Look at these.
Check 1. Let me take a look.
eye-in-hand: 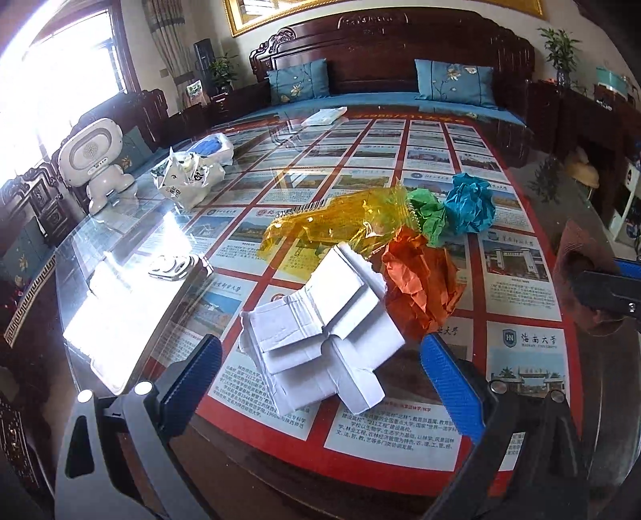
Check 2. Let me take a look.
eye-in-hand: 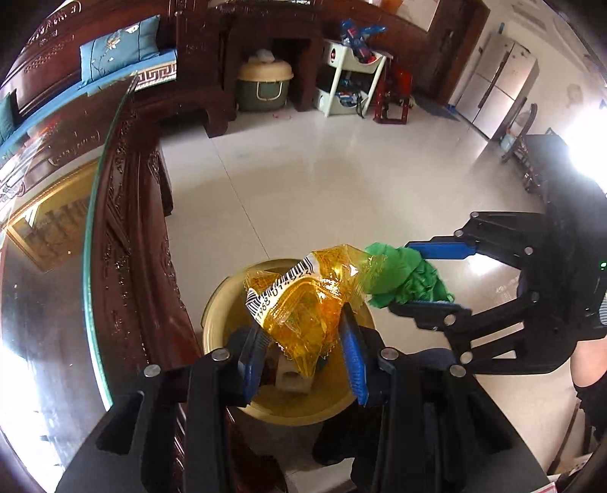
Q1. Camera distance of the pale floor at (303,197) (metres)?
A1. 0.881

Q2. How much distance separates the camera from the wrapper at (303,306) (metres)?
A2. 0.110

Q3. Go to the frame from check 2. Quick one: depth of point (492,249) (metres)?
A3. 0.136

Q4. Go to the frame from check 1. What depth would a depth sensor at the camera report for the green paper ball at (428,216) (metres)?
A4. 0.176

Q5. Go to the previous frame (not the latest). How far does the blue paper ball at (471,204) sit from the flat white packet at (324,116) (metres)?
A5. 0.492

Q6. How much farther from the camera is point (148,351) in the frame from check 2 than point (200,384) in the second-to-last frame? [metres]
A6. 0.111

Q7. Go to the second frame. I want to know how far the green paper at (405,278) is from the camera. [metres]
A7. 0.152

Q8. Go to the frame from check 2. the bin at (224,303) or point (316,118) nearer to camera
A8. bin at (224,303)

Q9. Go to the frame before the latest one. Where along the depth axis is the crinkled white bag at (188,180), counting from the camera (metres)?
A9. 0.321

